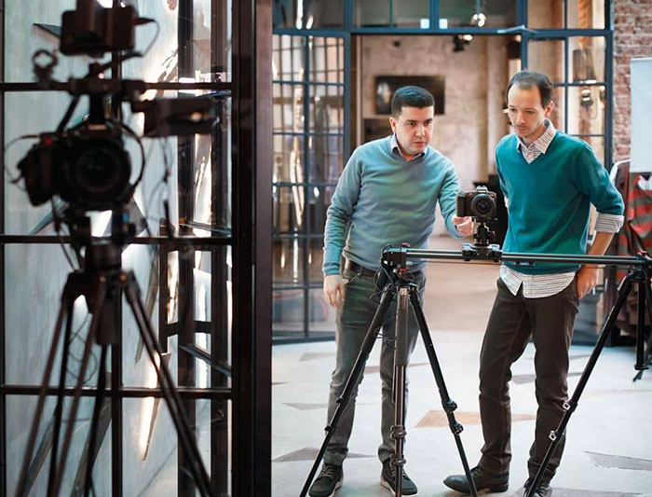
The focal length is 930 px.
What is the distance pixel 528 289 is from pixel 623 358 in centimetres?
317

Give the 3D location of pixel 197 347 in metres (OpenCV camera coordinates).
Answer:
(-0.37, 0.29, 2.71)

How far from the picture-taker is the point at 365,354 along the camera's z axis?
2963 mm

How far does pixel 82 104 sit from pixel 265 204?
600mm

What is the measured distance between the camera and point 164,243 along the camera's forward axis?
2645 millimetres

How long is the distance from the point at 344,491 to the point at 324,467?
13cm

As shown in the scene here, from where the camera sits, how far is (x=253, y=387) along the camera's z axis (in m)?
2.74

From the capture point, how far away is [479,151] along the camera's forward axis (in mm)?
14953

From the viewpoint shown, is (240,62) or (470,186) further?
(470,186)

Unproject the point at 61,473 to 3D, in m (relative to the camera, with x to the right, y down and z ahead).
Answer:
(-0.52, 0.44, 1.82)

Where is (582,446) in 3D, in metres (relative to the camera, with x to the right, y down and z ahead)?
(1.13, 0.87, 4.12)

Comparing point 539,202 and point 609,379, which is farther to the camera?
point 609,379

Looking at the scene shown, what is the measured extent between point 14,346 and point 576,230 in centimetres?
184

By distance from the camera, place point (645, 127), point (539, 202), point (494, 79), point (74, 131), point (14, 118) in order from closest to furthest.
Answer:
1. point (74, 131)
2. point (14, 118)
3. point (539, 202)
4. point (645, 127)
5. point (494, 79)

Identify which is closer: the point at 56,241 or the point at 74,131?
the point at 74,131

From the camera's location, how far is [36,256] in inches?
102

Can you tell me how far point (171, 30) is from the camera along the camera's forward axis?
2656 mm

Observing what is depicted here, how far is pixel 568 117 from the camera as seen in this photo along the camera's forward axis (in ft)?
21.2

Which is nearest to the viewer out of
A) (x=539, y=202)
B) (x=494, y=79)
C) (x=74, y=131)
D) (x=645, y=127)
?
(x=74, y=131)

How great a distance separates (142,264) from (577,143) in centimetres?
150

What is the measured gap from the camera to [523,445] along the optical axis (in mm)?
4117

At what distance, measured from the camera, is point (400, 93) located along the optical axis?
3.35 meters

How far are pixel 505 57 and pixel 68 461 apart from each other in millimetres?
12755
